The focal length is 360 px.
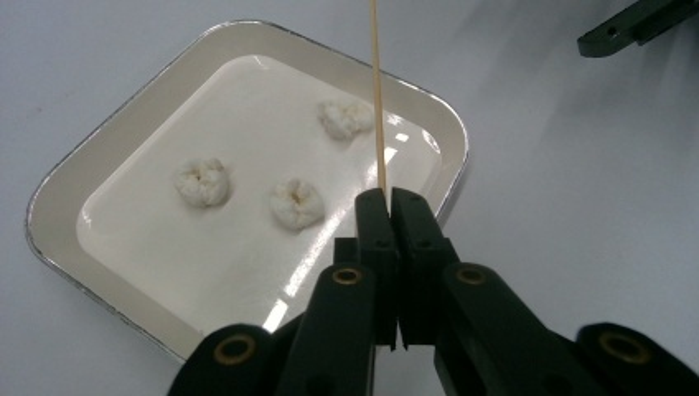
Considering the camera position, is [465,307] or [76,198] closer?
[465,307]

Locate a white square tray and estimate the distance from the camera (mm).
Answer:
[449,144], 172 mm

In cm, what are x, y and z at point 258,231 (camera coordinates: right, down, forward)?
(-4.1, 1.5, 15.8)

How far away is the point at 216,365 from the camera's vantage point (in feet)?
0.174

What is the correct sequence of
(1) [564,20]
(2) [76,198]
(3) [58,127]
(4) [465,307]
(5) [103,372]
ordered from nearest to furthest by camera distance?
1. (4) [465,307]
2. (5) [103,372]
3. (2) [76,198]
4. (3) [58,127]
5. (1) [564,20]

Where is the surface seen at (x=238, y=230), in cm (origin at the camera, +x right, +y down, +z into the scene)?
(-4.9, 1.4, 15.8)

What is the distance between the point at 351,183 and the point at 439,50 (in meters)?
0.105

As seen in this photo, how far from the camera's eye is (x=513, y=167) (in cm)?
17.7

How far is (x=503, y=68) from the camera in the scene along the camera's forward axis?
8.11 inches

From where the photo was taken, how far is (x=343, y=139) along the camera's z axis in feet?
0.589

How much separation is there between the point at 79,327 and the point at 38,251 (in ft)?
0.111

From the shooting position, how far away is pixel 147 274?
150 mm

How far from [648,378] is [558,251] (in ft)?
0.394

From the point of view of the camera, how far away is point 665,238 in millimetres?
161

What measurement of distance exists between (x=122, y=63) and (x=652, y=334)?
0.291 metres

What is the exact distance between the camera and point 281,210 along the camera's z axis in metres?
0.152

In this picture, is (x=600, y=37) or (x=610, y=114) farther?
(x=610, y=114)

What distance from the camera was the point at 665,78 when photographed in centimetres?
20.3

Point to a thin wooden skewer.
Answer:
(376,99)
